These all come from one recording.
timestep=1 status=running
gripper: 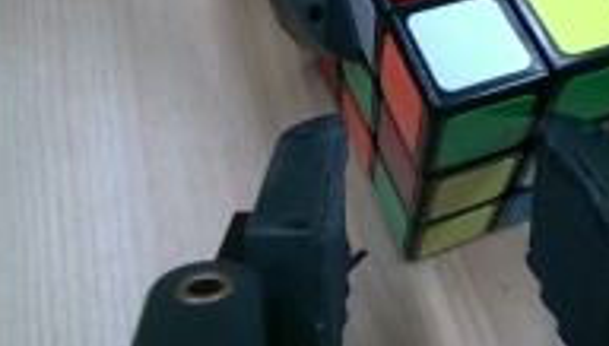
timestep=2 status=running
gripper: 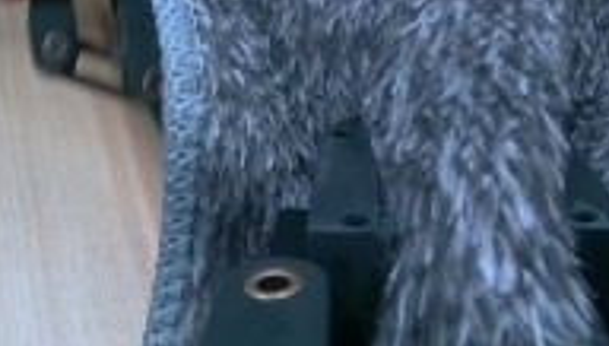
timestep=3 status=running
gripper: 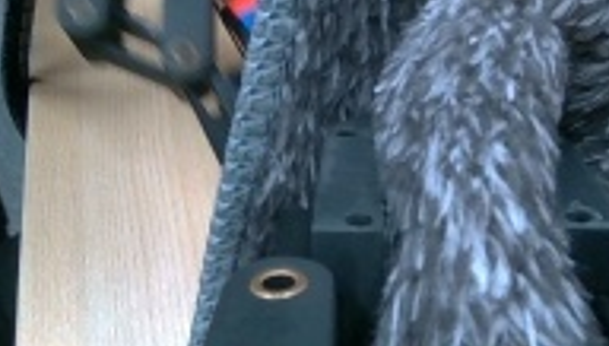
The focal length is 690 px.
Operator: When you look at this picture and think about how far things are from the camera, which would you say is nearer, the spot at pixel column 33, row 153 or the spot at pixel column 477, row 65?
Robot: the spot at pixel column 477, row 65
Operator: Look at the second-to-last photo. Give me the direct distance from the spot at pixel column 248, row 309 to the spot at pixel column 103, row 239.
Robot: approx. 16.8 cm
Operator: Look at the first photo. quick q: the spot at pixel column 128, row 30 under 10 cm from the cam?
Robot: no
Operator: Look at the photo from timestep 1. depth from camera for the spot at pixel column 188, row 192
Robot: approx. 15.0 cm
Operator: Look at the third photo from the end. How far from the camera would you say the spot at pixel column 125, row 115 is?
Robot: approx. 16.0 cm
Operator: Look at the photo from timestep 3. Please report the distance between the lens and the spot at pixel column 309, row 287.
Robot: approx. 6.8 cm
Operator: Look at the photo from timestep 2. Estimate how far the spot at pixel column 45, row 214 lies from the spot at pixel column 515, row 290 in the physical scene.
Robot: approx. 19.4 cm
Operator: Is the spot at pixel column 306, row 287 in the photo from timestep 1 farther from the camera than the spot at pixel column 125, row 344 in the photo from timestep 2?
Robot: no
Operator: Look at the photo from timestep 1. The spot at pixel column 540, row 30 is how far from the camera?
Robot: approx. 8.6 cm
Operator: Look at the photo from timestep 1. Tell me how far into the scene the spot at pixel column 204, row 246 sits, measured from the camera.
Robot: approx. 14.4 cm
